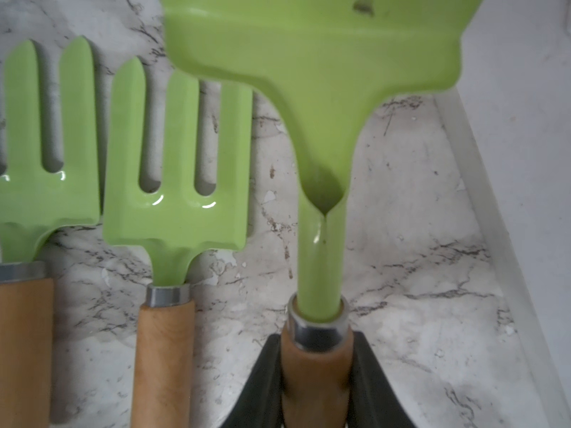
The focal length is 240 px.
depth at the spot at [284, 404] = 7.5 centimetres
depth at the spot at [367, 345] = 8.2 centimetres
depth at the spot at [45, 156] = 13.4 centimetres
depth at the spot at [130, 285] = 13.3 centimetres
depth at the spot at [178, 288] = 11.5 centimetres
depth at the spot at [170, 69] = 13.1 centimetres
